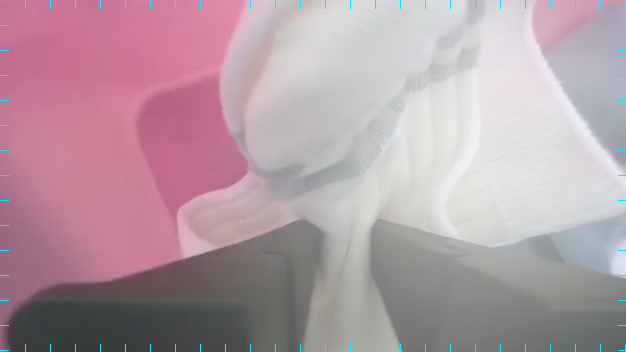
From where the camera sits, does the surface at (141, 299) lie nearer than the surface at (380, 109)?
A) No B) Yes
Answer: B)
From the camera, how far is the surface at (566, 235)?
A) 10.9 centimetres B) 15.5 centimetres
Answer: A)
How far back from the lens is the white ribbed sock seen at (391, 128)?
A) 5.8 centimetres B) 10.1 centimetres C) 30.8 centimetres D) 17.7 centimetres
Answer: B)
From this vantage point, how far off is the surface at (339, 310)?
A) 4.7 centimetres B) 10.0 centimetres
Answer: B)
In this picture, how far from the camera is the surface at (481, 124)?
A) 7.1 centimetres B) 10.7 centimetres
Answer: B)
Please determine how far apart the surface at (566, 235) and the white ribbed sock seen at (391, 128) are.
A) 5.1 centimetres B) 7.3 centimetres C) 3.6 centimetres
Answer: B)
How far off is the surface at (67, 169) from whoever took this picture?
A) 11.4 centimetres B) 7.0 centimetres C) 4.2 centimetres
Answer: A)
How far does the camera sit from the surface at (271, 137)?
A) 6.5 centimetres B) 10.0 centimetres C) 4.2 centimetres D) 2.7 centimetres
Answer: B)
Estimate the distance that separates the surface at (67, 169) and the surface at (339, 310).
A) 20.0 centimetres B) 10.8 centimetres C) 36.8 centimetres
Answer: B)
